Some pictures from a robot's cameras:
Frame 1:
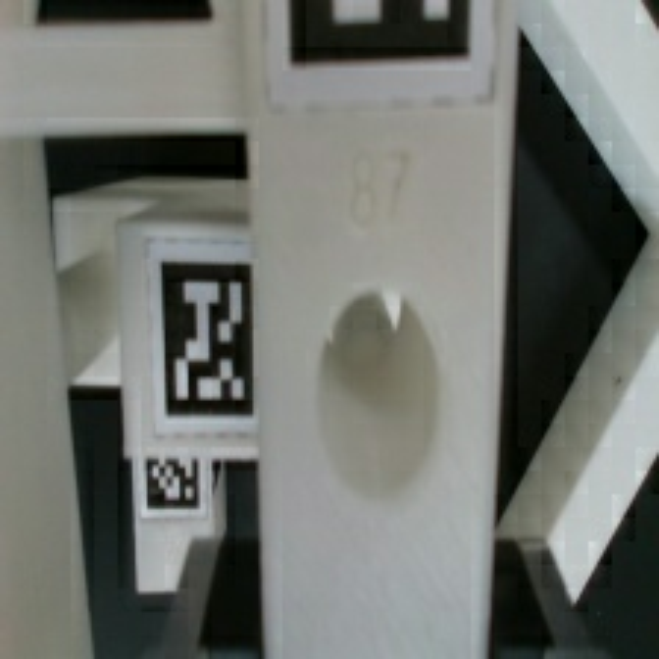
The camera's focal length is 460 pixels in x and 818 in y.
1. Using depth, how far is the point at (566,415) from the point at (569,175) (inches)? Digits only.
2.3
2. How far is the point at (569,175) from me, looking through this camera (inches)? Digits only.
7.9
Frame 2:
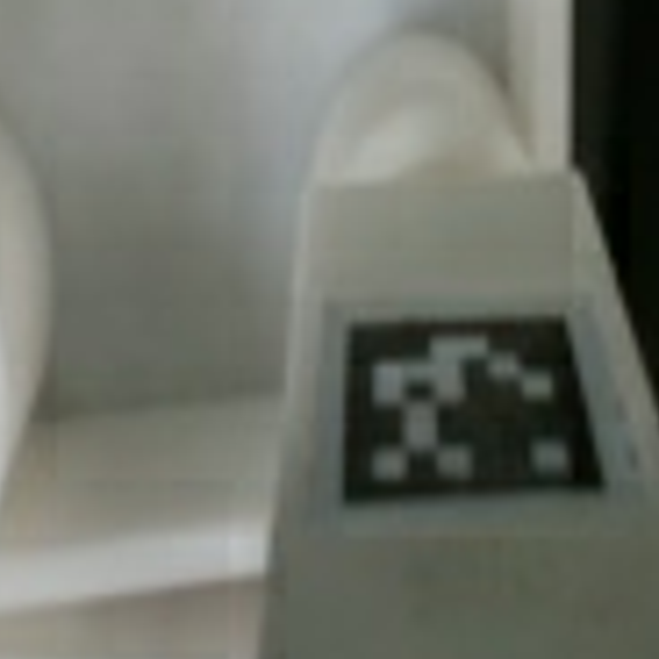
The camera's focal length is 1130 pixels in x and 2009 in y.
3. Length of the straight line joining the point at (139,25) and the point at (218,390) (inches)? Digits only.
1.2
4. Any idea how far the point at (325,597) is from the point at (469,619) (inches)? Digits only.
0.4
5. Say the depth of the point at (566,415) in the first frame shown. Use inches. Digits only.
8.1
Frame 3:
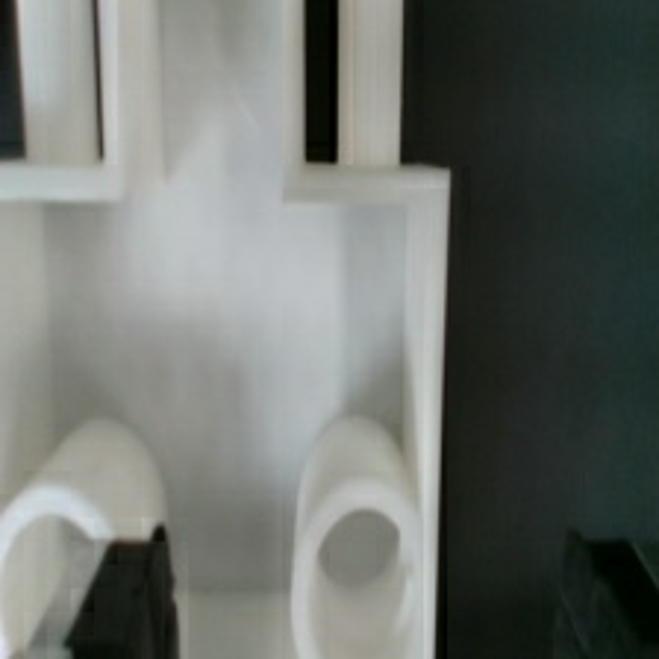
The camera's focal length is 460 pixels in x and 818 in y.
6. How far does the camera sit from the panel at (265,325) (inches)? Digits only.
5.0
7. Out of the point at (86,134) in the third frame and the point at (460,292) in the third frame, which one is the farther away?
point at (460,292) in the third frame
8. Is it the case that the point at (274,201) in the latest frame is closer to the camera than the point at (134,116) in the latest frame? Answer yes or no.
no
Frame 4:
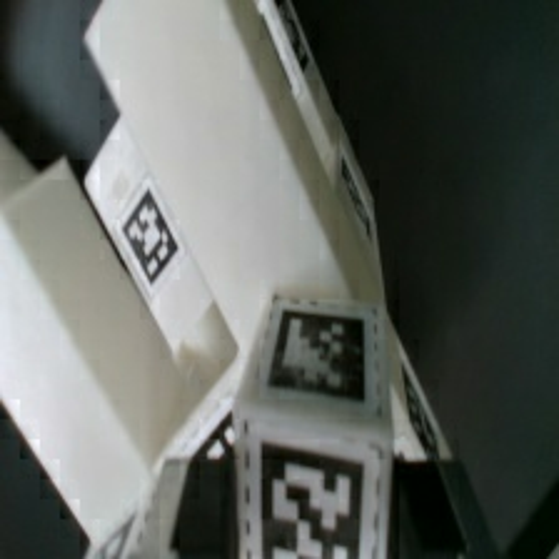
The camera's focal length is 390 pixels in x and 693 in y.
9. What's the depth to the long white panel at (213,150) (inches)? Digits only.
4.1
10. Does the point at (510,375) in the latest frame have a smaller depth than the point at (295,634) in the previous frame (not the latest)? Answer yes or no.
no
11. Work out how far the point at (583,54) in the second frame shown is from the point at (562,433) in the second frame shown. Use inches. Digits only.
3.4
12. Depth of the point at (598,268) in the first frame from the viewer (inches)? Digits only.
8.1
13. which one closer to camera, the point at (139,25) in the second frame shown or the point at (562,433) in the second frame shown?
point at (562,433) in the second frame shown
